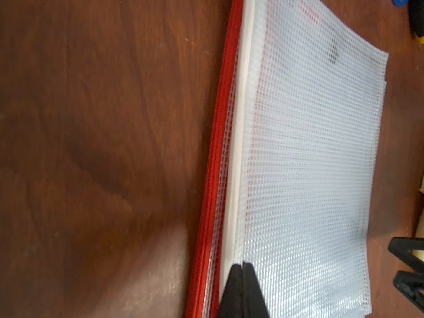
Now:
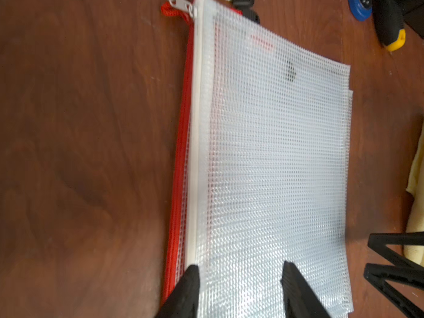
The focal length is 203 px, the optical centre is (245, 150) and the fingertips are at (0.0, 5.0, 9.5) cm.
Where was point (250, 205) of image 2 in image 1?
[285, 201]
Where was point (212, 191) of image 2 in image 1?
[252, 183]
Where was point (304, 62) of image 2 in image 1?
[346, 43]
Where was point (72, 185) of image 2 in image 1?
[83, 165]
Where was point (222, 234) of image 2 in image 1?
[258, 232]
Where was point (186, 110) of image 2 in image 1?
[227, 84]
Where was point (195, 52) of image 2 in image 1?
[245, 12]
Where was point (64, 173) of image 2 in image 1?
[73, 149]
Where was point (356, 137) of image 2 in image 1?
[383, 132]
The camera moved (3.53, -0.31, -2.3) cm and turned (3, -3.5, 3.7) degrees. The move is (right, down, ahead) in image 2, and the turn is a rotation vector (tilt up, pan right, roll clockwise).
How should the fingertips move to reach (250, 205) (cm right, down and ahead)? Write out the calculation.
Same point in image 1: (285, 201)
Lens distortion: small
With the camera's turn undone = (285, 201) rotated by (-3, 3.5, -3.7) degrees = (302, 210)
Parallax in x = 302 − 250 = 52 px
Pixels from centre = 302 − 245 = 57 px
Depth = (focal length × move right − pixels from centre × move ahead) ÷ parallax = (203 × 3.53 − 57 × (-2.3)) ÷ 52 = (716.59 − (-131.1)) ÷ 52 = 847.69 ÷ 52 = 16.3 cm
Right of the camera ≈ 0.4 cm
Down from the camera ≈ 4.2 cm
From the fingertips = (right, down, depth) − fingertips = (0.4, 4.2, 16.3) − (0.0, 5.0, 9.5) = (0.4, -0.8, 6.8) cm
Is that point where the fingertips would close? no
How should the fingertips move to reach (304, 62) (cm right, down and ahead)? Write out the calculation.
Same point in image 1: (346, 43)
Lens distortion: small
With the camera's turn undone = (346, 43) rotated by (-3, 3.5, -3.7) degrees = (352, 46)
Parallax in x = 352 − 304 = 48 px
Pixels from centre = 352 − 245 = 107 px
Depth = (focal length × move right − pixels from centre × move ahead) ÷ parallax = (203 × 3.53 − 107 × (-2.3)) ÷ 48 = (716.59 − (-246.1)) ÷ 48 = 962.69 ÷ 48 = 20.1 cm
Right of the camera ≈ 5.8 cm
Down from the camera ≈ -8.1 cm
From the fingertips = (right, down, depth) − fingertips = (5.8, -8.1, 20.1) − (0.0, 5.0, 9.5) = (5.8, -13.1, 10.6) cm
Is that point where the fingertips would close? no
